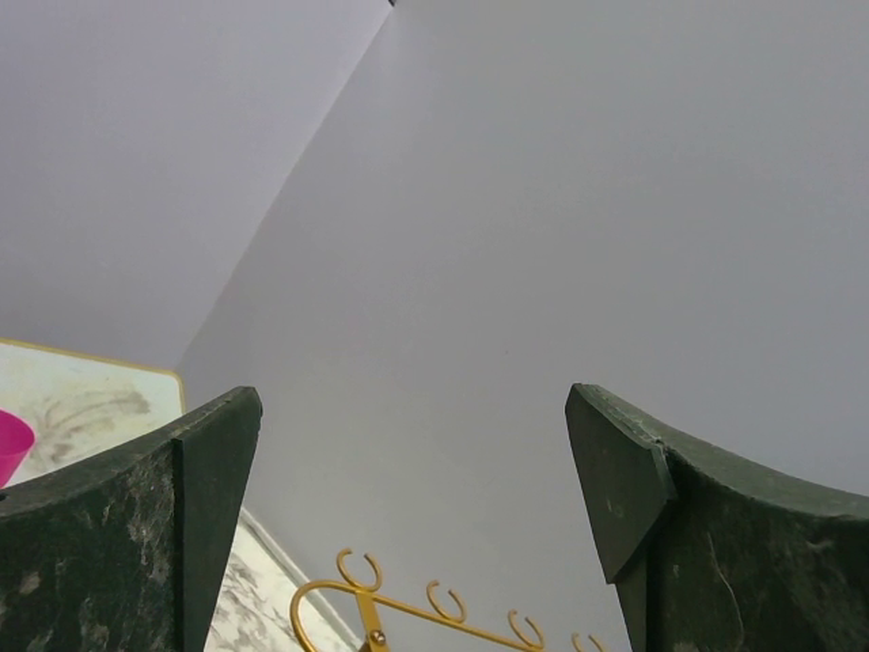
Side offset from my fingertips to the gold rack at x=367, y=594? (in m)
0.036 m to the left
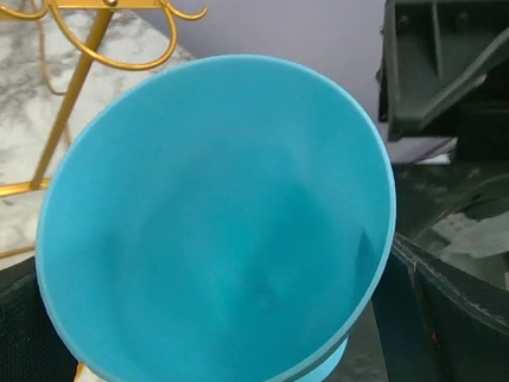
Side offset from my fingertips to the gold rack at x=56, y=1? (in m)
0.112 m to the left
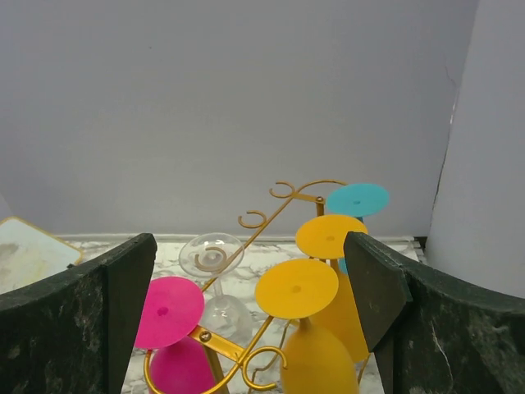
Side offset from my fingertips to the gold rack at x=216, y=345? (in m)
0.031 m to the left
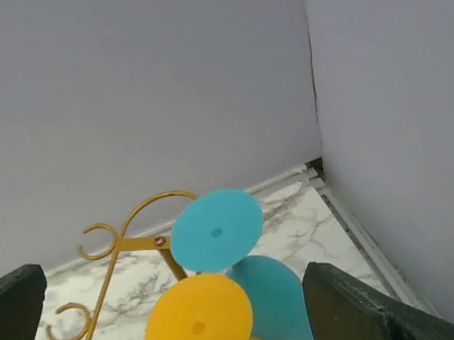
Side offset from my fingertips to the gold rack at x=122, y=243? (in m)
0.050 m to the left
